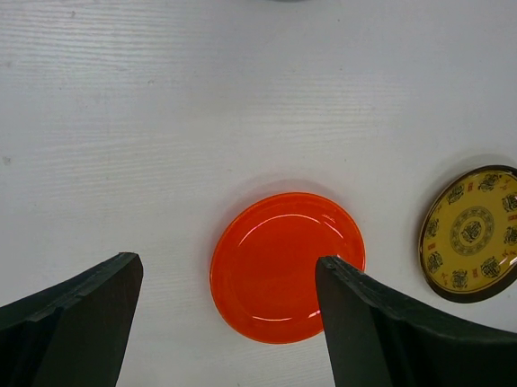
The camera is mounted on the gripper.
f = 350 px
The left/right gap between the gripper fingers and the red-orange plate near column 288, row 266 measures 2.0 inches to the right.
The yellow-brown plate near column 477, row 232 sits 13.5 inches from the gripper's fingertips.
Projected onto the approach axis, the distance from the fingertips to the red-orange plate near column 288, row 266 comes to 3.8 inches.
